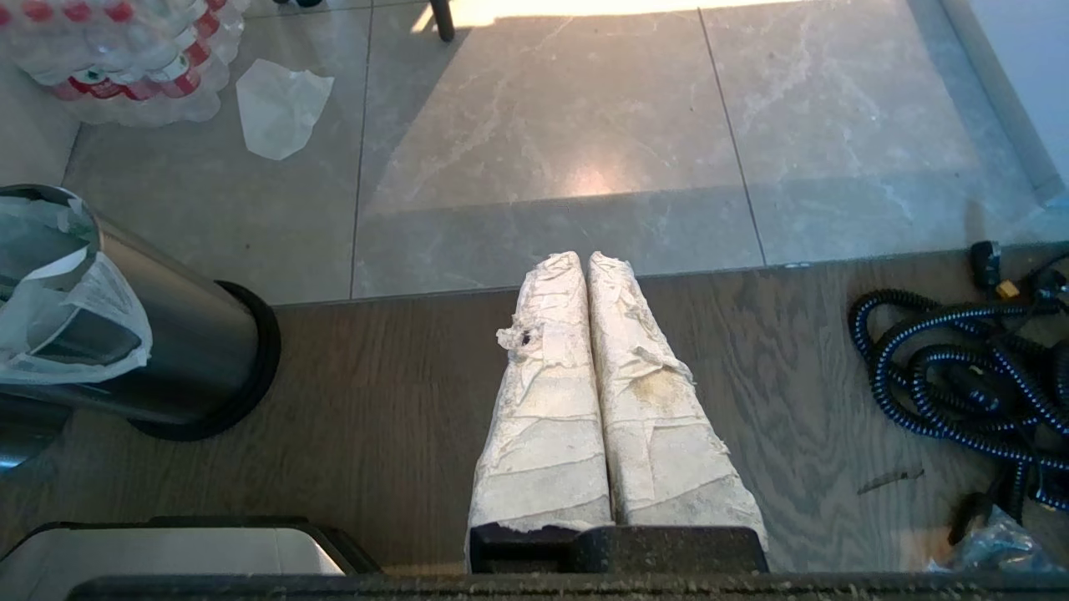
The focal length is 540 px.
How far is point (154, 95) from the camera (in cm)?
89.3
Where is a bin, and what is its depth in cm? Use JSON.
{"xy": [184, 397], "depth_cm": 65.0}
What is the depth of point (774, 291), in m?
0.784
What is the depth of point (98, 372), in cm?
51.9
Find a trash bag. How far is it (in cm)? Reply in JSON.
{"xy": [68, 295], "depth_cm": 47.7}
